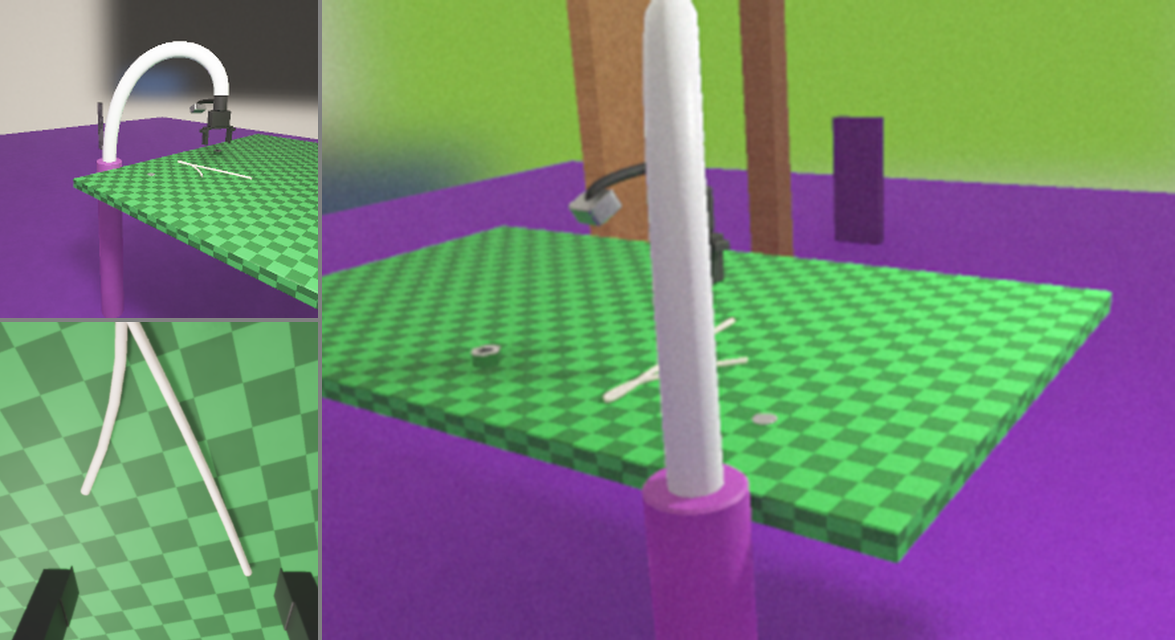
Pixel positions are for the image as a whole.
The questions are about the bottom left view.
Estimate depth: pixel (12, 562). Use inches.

approximately 11.3 inches

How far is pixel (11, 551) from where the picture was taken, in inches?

approximately 11.0 inches

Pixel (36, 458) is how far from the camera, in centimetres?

approximately 22.5 centimetres

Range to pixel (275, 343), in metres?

approximately 0.173 metres

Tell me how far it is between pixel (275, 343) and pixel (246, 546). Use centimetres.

approximately 16.1 centimetres

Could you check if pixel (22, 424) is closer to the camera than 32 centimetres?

yes

